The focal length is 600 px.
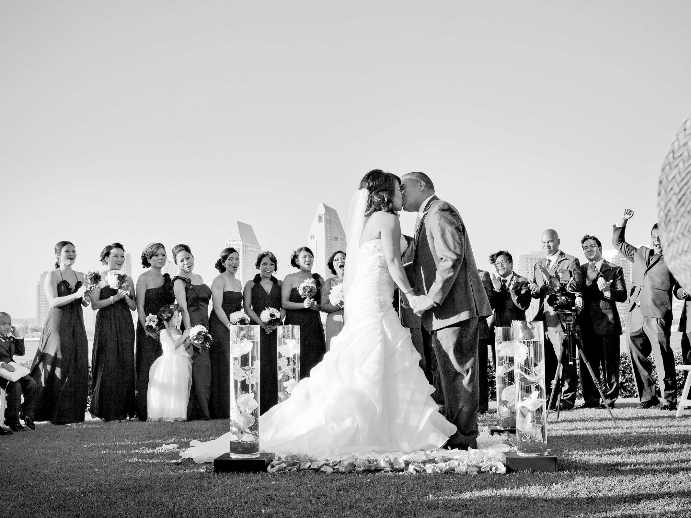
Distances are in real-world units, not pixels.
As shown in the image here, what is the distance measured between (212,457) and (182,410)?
395cm

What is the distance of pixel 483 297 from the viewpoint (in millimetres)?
5697

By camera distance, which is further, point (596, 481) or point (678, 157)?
point (596, 481)

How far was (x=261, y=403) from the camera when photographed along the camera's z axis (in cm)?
974

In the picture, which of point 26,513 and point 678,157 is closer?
point 678,157

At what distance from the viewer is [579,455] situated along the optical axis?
5.29 metres

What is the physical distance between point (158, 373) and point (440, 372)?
517cm

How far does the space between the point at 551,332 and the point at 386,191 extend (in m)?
4.26

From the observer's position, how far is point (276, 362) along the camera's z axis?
33.2 feet

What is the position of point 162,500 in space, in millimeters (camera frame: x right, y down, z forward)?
(-1207, 1597, 4024)

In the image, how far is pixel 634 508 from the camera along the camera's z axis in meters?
3.60

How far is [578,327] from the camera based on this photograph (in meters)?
8.29

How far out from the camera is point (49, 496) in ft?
14.0

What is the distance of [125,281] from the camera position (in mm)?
9342

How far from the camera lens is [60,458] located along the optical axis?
5726mm

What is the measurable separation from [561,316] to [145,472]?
18.1 feet

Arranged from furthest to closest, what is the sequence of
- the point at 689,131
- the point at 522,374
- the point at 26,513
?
the point at 522,374 > the point at 26,513 > the point at 689,131

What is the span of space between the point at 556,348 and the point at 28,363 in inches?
368

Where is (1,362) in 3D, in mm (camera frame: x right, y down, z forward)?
(-4657, 1402, 8294)

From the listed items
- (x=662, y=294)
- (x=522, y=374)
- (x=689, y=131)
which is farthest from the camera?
(x=662, y=294)

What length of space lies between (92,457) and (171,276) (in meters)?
4.40

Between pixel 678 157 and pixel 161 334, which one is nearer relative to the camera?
pixel 678 157

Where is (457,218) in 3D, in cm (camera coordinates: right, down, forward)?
(106, -38, 569)
